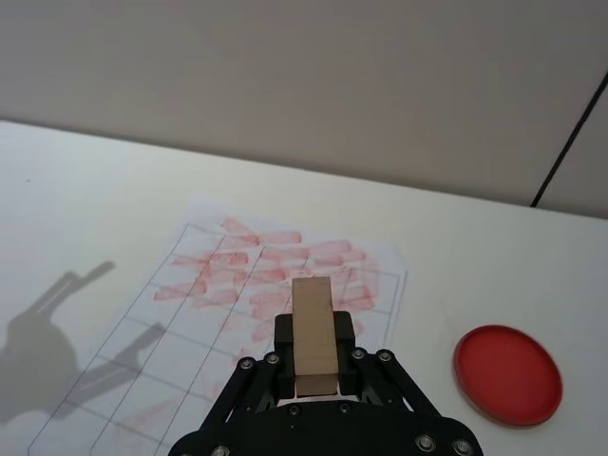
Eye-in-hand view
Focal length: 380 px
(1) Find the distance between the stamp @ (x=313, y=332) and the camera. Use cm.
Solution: 15.8
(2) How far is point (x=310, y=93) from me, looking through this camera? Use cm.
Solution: 33.6
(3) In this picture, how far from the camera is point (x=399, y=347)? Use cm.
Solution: 26.9
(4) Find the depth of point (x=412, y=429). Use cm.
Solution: 10.2
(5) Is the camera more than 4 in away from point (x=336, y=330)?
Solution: Yes.
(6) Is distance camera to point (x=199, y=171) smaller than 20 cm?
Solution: No.
